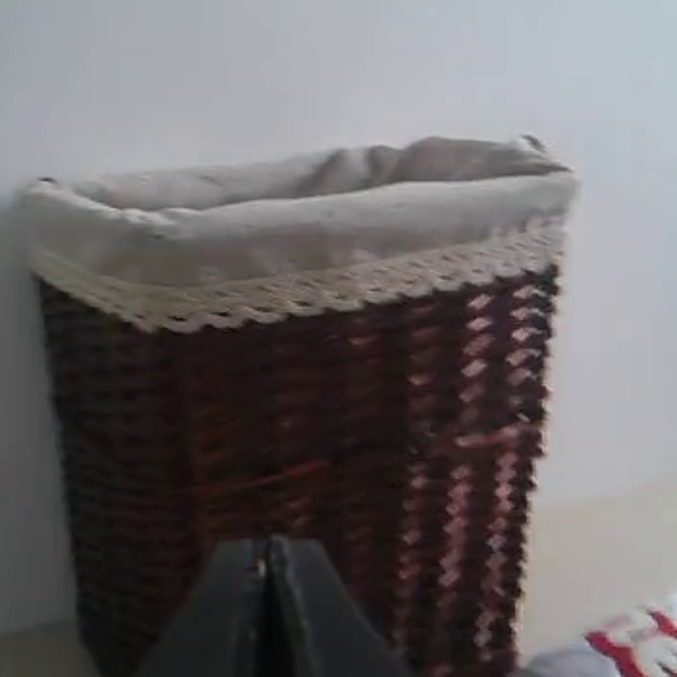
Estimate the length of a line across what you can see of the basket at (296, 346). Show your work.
Real span ~ 33.5 cm
Opposite edges: (55, 402), (542, 424)
Apparent span = sqrt((542 - 55)**2 + (424 - 402)**2) = 487 px
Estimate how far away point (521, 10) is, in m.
0.816
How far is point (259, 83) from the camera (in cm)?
73.3
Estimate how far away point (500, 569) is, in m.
0.666
